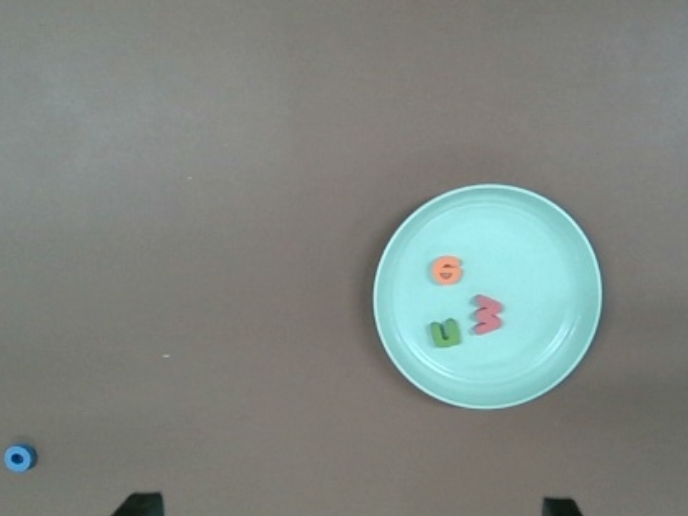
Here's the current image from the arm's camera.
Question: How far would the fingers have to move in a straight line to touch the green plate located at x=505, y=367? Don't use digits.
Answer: Forty-three centimetres

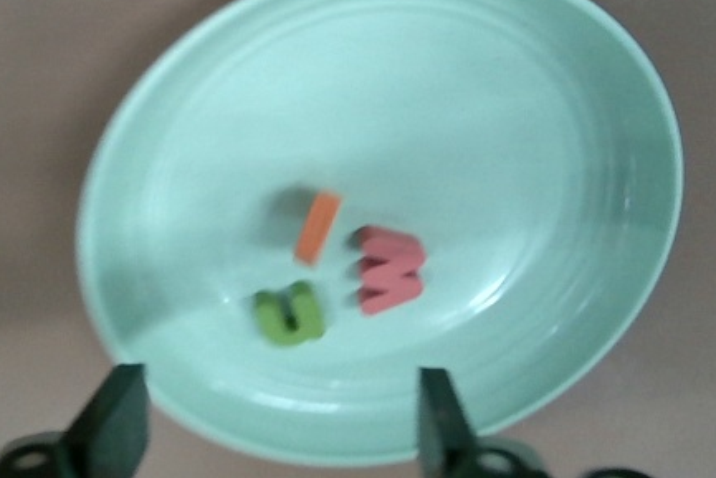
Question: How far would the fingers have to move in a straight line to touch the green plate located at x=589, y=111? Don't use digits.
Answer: Thirteen centimetres

